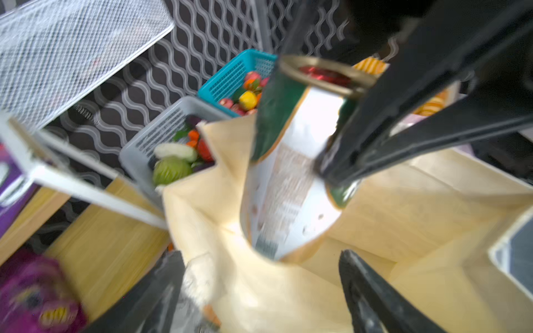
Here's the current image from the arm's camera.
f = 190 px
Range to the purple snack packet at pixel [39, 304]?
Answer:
237 mm
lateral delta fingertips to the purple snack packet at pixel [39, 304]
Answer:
left 280 mm
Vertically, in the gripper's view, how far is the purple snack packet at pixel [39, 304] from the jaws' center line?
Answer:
down 177 mm
